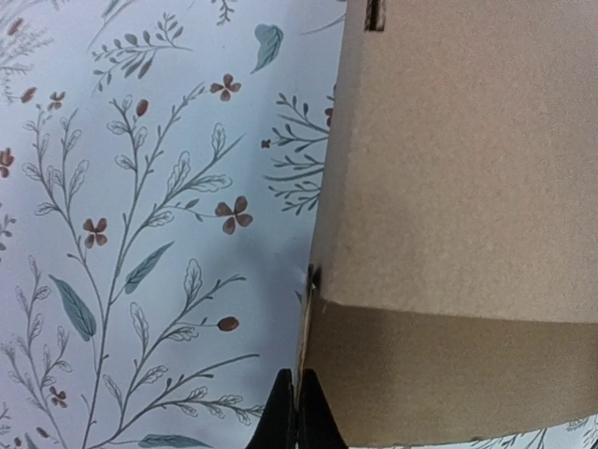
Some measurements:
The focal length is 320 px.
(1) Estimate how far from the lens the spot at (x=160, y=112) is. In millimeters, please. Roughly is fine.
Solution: Roughly 124 mm.
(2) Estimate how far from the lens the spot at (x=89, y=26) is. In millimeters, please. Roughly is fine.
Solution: Roughly 128 mm.
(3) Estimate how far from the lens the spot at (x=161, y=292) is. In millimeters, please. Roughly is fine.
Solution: Roughly 116 mm.
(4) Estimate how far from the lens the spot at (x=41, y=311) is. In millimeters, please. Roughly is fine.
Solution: Roughly 113 mm.
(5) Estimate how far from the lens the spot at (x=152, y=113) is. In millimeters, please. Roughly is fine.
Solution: Roughly 124 mm.
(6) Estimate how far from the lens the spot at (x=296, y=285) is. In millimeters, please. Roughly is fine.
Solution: Roughly 118 mm.
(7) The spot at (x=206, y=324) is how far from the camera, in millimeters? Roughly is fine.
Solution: Roughly 116 mm.
